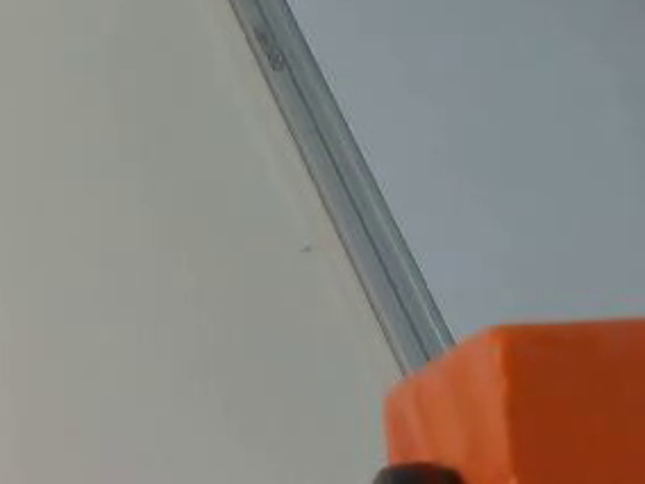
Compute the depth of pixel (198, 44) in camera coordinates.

Approximately 50.7 cm.

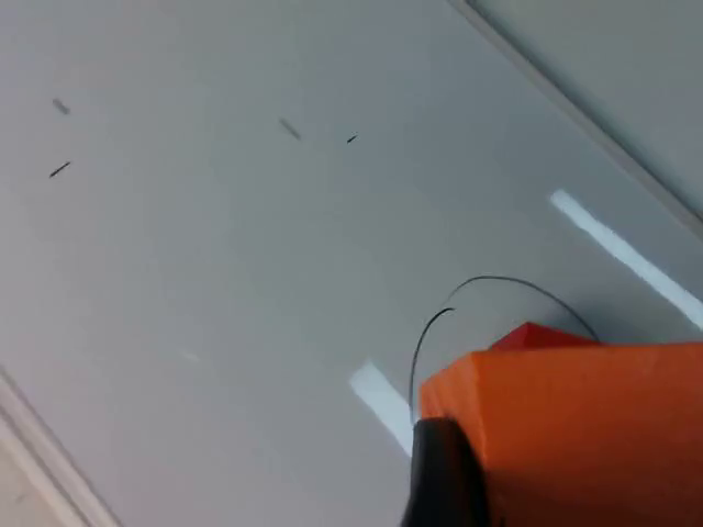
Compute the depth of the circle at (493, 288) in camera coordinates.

Approximately 40.6 cm.

